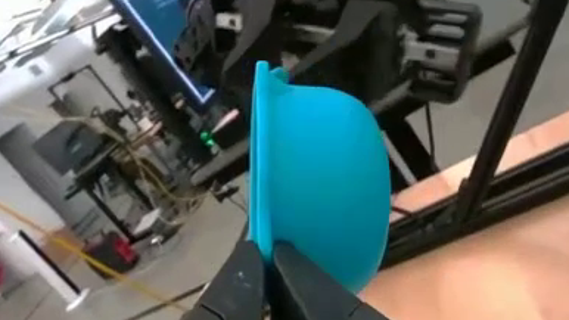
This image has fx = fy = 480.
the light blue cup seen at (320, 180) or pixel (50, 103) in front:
the light blue cup seen at (320, 180)
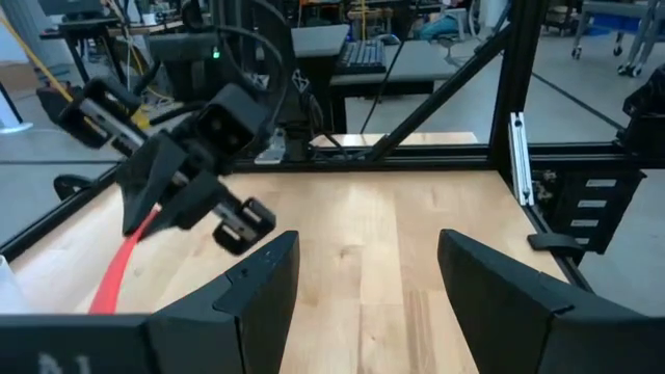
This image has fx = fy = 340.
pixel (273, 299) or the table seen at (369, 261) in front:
pixel (273, 299)
